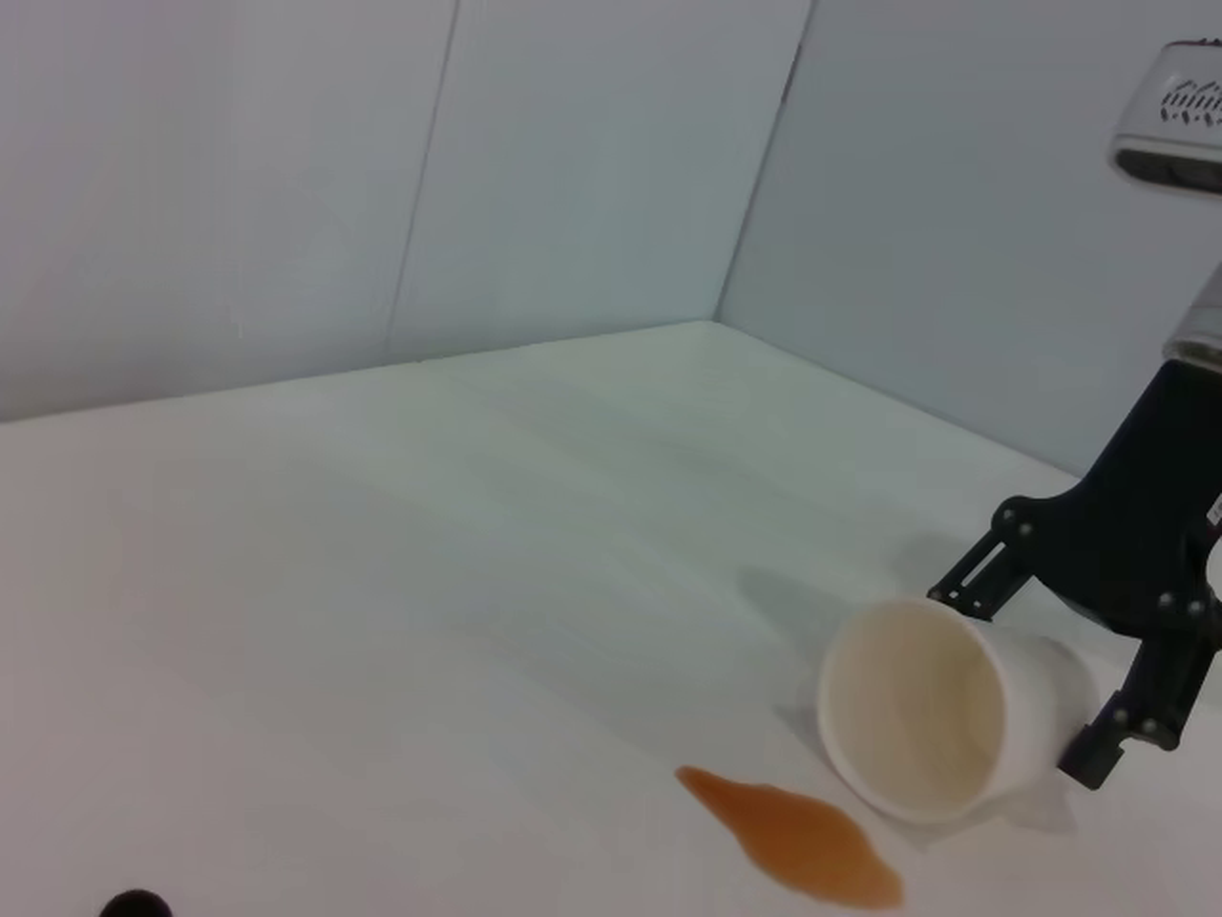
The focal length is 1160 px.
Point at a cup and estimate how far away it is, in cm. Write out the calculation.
Location: (948, 711)
Edge pixels: (819, 678), (1058, 756)
Size in pixels = √((1058 − 819)² + (756 − 678)²) = 251 px
True size ≈ 8.5 cm
Depth = focal length × true size ÷ size in pixels = 1160 × 8.5 ÷ 251 = 39.3 cm
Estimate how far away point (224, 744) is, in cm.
32.4
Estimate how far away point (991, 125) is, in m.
0.83
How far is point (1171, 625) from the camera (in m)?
0.36
